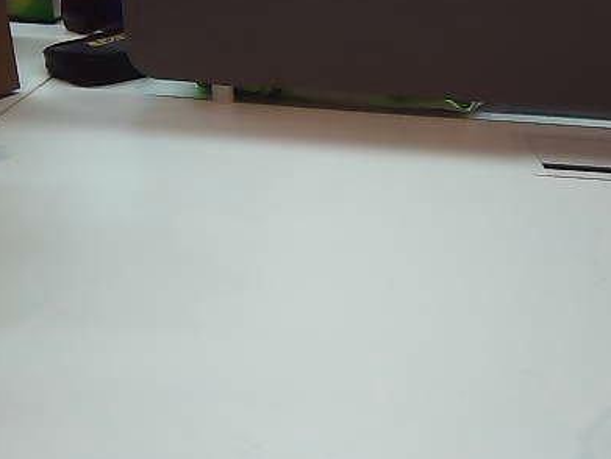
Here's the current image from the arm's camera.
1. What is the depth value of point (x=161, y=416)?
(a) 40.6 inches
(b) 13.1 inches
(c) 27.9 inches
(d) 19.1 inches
(b) 13.1 inches
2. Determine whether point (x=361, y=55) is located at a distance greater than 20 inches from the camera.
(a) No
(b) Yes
(b) Yes
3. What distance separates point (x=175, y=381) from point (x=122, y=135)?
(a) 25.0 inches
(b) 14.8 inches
(b) 14.8 inches
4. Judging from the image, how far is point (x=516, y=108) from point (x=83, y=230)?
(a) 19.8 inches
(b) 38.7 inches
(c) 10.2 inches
(a) 19.8 inches
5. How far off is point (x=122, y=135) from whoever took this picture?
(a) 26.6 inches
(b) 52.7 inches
(a) 26.6 inches
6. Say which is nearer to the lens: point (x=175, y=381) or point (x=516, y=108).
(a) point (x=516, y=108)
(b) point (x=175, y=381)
(b) point (x=175, y=381)
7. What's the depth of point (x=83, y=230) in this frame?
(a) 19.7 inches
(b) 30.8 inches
(a) 19.7 inches
